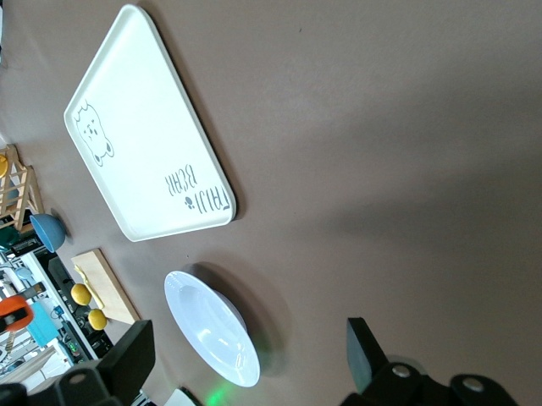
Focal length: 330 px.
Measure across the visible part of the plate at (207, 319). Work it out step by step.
Physical span ≈ 21.3 cm
Edge pixels: (170, 272), (256, 382)
Span in the image = √((256 - 170)² + (382 - 272)²) = 140 px
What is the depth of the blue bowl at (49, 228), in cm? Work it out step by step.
Physical span ≈ 12.0 cm
Edge pixels: (38, 214), (61, 246)
Span in the image = √((61 - 38)² + (246 - 214)²) = 39 px
Depth = focal length · physical span / span in the image = 330 · 12.0 / 39 = 101.5 cm
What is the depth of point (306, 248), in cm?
34.6
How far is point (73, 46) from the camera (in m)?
0.49
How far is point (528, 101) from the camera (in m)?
0.18
